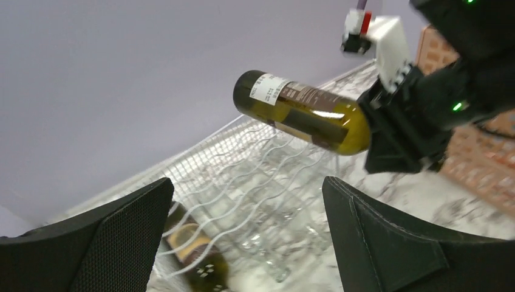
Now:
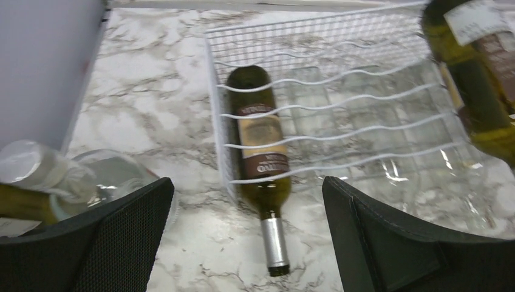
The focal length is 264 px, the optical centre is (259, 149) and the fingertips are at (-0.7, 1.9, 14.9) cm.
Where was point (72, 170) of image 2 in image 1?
out of view
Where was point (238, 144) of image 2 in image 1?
[170, 250]
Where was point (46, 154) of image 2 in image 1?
out of view
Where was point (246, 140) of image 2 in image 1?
[175, 245]
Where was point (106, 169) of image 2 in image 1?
out of view
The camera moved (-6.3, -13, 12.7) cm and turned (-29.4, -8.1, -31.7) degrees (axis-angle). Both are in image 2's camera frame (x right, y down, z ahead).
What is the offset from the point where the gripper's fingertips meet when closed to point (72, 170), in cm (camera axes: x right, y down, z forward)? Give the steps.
Match in image 1: out of view, so can't triangulate
Depth ≈ 21.6 cm
Right of the camera ≈ -15.5 cm
Down from the camera ≈ 1.8 cm
Offset = (right, down, depth) - fingertips = (-15.5, 1.8, 21.6) - (-0.7, 1.9, 14.9) = (-14.8, -0.1, 6.7) cm
Between the fingers? no
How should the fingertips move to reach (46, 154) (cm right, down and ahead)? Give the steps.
Match in image 1: out of view, so can't triangulate
Depth ≈ 18.7 cm
Right of the camera ≈ -15.3 cm
Down from the camera ≈ 0.4 cm
Offset = (right, down, depth) - fingertips = (-15.3, 0.4, 18.7) - (-0.7, 1.9, 14.9) = (-14.6, -1.5, 3.8) cm
Between the fingers? no
